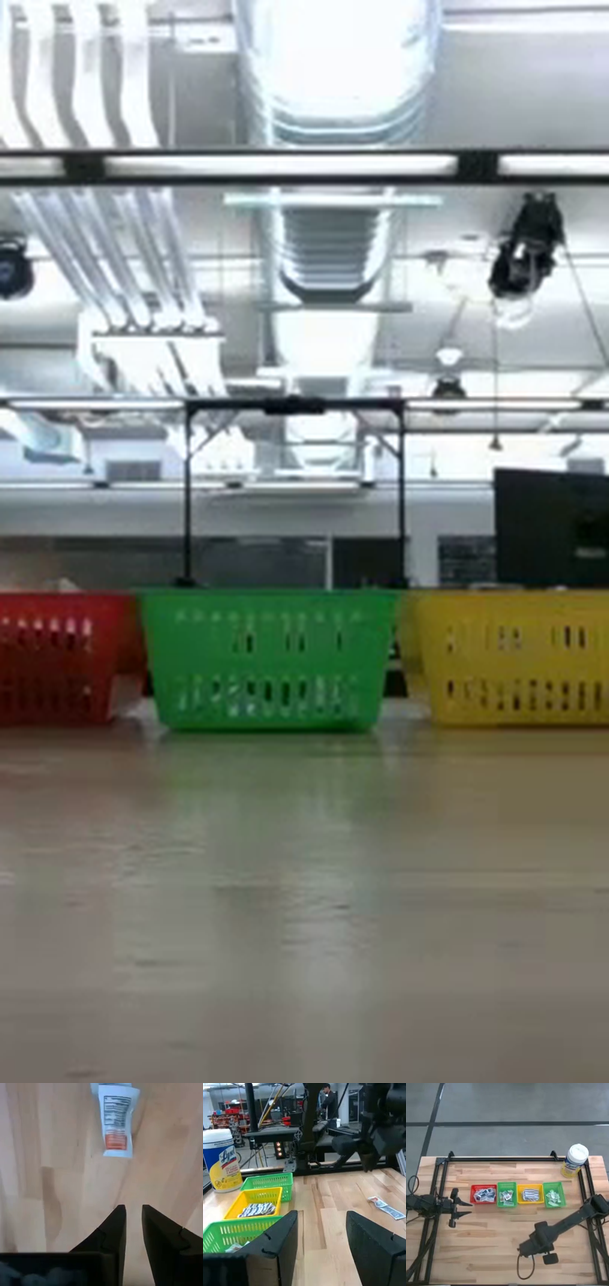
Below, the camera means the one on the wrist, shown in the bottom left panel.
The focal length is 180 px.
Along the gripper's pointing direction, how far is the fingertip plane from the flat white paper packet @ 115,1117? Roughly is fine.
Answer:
The flat white paper packet @ 115,1117 is 0.07 metres ahead.
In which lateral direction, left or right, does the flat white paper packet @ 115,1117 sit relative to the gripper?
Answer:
The answer is left.
